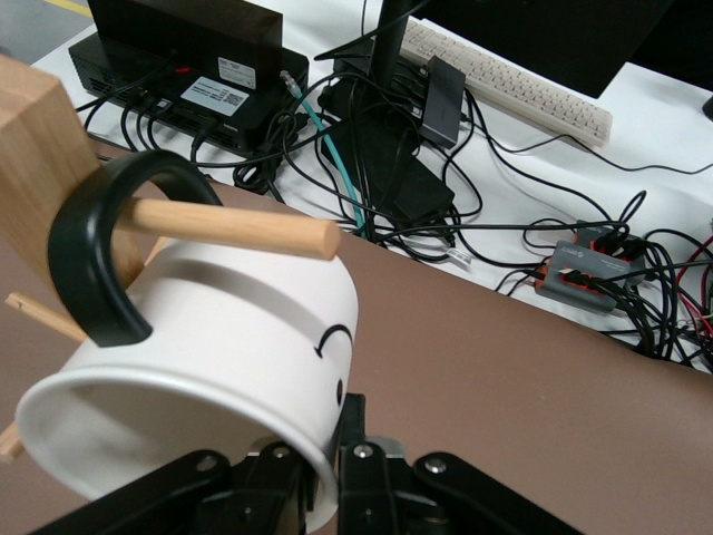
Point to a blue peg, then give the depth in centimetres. There isn't a blue peg in this view.
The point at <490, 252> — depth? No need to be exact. I'd estimate 57 cm.
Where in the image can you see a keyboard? <513, 83>
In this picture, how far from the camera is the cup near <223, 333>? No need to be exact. Around 12 cm.
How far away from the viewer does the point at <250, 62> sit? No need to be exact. That's 55 cm.
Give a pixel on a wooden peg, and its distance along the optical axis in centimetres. <241, 225>, 10 cm
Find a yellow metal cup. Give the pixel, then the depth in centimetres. I don't see any yellow metal cup in this image.
